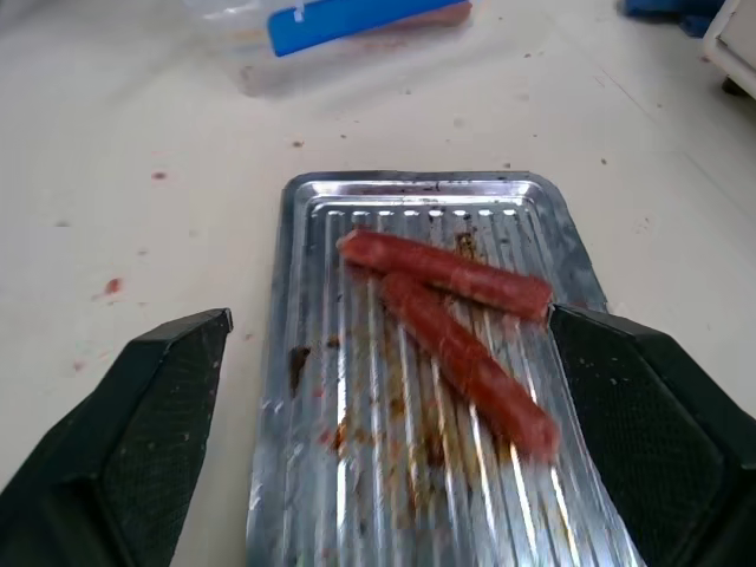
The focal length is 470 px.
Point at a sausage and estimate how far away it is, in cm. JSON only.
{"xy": [470, 371], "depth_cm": 17.9}
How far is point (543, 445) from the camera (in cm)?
16.7
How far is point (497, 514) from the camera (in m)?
0.159
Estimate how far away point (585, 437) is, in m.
0.086
